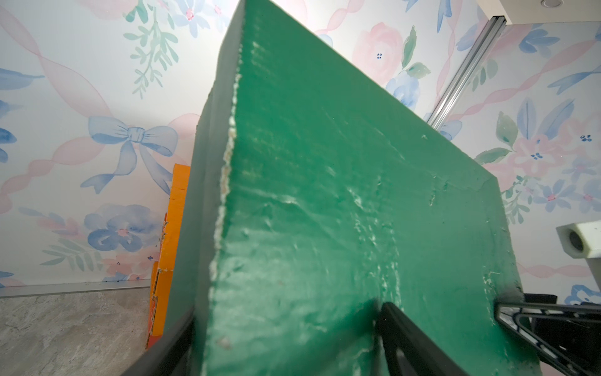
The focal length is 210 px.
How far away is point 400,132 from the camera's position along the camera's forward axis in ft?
0.46

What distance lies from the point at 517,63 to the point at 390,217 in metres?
0.77

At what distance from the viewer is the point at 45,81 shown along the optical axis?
0.34m

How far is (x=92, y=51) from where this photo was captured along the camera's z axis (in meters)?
0.34

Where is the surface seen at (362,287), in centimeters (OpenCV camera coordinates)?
(2.9, 3.9, 9.2)

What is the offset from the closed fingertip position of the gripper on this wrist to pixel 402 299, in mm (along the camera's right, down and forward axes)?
(54, 1, 12)

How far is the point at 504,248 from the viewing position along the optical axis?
0.23 meters

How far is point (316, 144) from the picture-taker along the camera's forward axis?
90mm

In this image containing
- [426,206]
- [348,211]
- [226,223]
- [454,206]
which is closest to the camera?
[226,223]

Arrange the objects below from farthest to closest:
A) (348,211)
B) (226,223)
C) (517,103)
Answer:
(517,103) → (348,211) → (226,223)

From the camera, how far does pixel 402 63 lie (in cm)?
56.4

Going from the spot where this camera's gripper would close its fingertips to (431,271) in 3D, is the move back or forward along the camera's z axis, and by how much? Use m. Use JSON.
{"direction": "forward", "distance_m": 0.036}

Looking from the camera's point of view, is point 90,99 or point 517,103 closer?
point 90,99

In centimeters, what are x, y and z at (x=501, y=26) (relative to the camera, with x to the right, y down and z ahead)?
(56.5, -42.7, 58.0)

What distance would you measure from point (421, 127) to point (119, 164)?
0.53 m

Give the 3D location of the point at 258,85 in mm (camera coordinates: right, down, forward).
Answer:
(-14, -37, 78)

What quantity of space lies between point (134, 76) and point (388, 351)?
0.51 metres

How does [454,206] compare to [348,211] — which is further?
[454,206]

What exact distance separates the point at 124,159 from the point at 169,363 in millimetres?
491

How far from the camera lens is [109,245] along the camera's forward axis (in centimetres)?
49.9

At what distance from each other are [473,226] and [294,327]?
0.20 meters

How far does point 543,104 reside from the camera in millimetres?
513

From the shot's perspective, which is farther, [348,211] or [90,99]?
[90,99]

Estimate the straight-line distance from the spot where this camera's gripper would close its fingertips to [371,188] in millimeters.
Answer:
66

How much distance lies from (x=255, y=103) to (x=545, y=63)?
0.81 m

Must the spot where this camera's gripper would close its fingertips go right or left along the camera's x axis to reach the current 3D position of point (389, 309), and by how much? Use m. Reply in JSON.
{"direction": "right", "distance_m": 0.038}

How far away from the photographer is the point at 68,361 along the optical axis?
386mm
